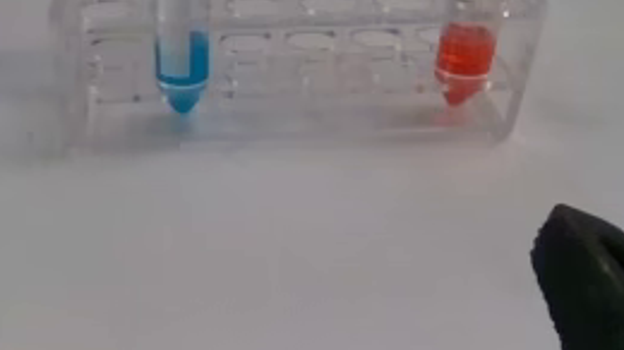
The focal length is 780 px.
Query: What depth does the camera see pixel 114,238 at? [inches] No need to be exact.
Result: I'd say 14 inches.
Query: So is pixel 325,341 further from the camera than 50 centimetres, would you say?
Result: nope
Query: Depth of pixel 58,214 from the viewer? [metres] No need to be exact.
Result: About 0.36 metres from the camera.
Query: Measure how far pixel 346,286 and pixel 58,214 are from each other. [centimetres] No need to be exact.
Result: They're about 14 centimetres apart.
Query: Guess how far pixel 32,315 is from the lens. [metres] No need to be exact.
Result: Maybe 0.30 metres.
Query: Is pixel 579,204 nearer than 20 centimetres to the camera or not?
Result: nope
